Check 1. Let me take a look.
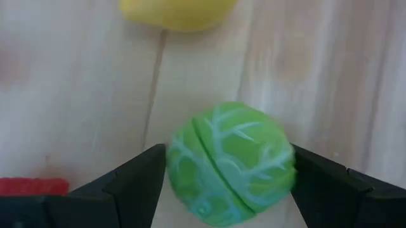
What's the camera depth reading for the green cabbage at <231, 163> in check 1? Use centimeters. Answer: 7.2 centimeters.
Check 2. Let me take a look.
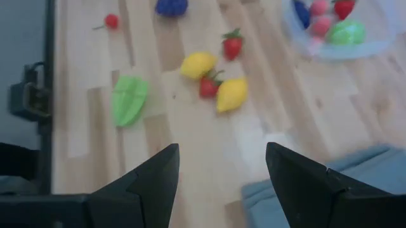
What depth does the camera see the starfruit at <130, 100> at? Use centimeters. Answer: 30.3 centimeters.
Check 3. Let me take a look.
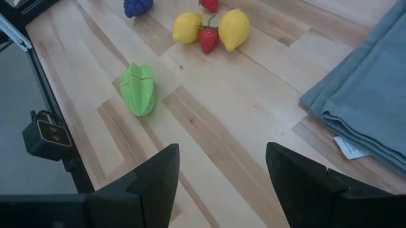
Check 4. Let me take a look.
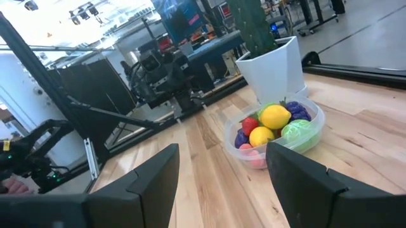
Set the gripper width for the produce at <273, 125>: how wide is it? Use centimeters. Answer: 4.5 centimeters.
